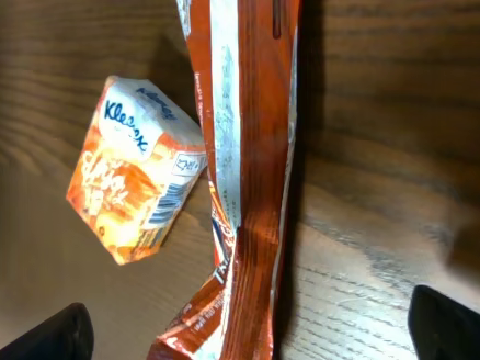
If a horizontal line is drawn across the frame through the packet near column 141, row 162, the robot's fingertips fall below it.
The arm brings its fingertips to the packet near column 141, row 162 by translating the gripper 4.0 centimetres left, 2.4 centimetres up and 6.3 centimetres forward.
